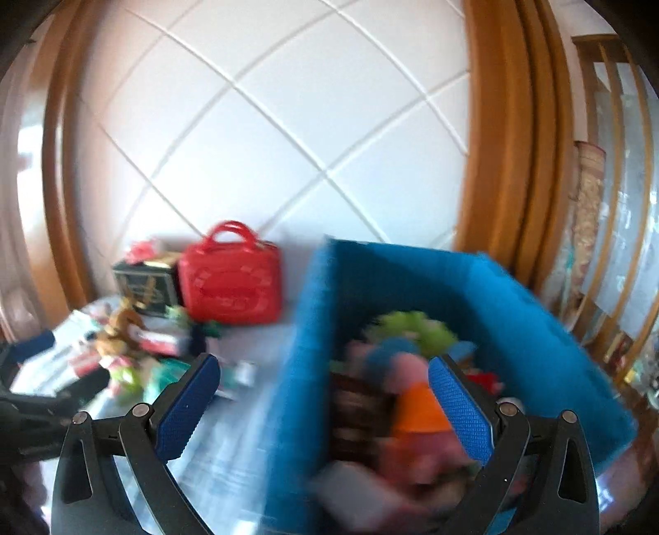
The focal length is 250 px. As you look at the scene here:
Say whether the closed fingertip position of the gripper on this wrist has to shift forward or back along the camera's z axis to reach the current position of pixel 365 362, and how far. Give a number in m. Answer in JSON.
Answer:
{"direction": "forward", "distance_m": 0.290}

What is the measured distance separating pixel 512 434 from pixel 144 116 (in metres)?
0.903

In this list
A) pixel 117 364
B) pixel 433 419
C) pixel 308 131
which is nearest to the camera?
pixel 433 419

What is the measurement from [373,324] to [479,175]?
1.703 feet

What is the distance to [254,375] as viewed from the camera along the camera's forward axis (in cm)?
56.2

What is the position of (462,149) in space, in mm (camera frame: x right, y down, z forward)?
(441, -419, 649)

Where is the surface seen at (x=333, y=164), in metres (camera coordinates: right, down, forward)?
(0.023, -0.326, 0.665)

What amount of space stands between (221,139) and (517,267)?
996mm

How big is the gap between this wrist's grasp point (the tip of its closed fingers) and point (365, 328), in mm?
489

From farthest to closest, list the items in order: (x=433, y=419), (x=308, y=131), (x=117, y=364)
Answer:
(x=308, y=131) → (x=117, y=364) → (x=433, y=419)

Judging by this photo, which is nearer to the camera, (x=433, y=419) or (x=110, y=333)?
(x=433, y=419)

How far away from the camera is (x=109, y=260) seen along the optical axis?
2.332 ft

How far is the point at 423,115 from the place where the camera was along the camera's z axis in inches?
23.75

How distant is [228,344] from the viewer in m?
0.650

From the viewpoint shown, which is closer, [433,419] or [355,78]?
[433,419]

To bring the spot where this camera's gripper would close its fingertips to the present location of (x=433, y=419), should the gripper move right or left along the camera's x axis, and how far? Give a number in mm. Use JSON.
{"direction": "right", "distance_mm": 127}

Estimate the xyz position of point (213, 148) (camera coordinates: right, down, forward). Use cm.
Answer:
(-32.0, -37.9, 61.1)

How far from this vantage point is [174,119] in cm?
54.4

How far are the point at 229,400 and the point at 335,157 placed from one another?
67.8 centimetres

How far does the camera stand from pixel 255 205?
2.311ft

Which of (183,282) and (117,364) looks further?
(183,282)

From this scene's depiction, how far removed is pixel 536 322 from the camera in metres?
0.315

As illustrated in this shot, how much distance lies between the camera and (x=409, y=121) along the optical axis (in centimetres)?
61.1

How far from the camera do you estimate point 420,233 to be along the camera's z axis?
2.529ft

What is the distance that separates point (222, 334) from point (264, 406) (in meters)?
0.284

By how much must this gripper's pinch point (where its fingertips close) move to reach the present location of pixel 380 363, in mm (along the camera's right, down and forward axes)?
(89, 97, 260)
